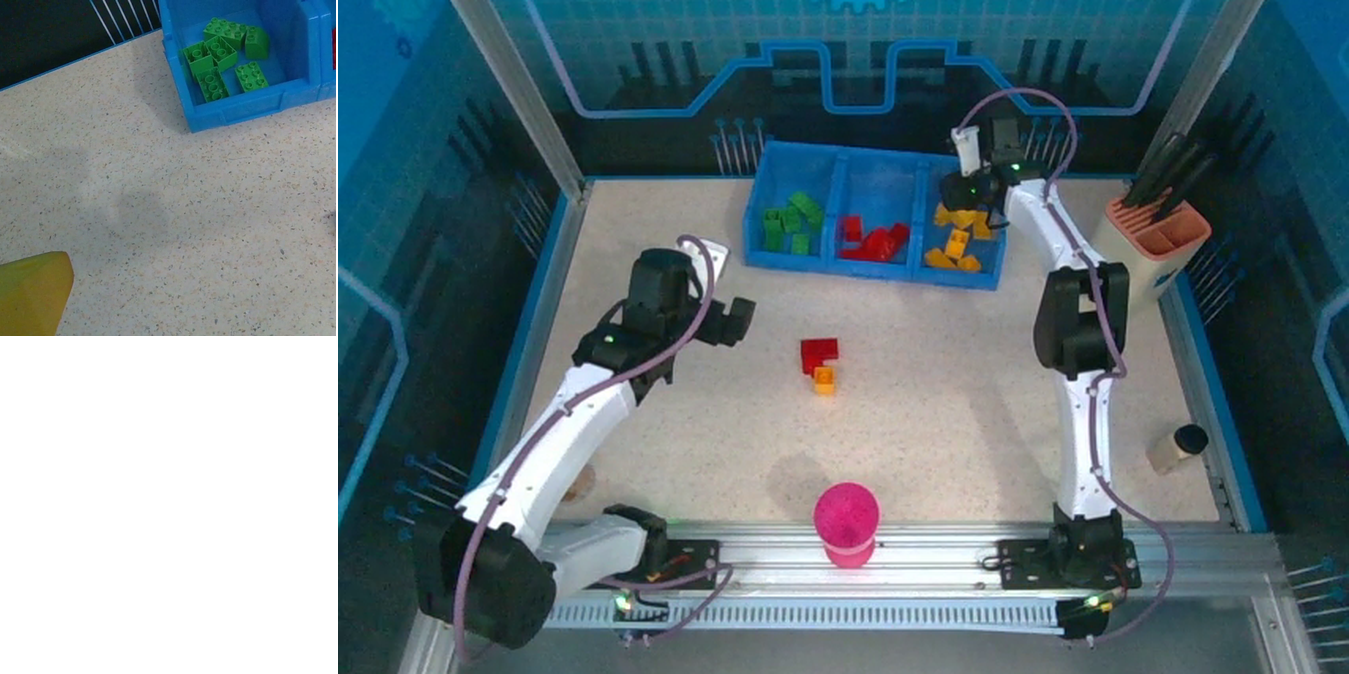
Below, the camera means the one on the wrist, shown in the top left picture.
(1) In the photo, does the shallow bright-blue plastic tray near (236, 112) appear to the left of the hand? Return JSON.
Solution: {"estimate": false}
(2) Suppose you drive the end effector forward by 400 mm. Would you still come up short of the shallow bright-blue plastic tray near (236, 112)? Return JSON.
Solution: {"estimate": false}
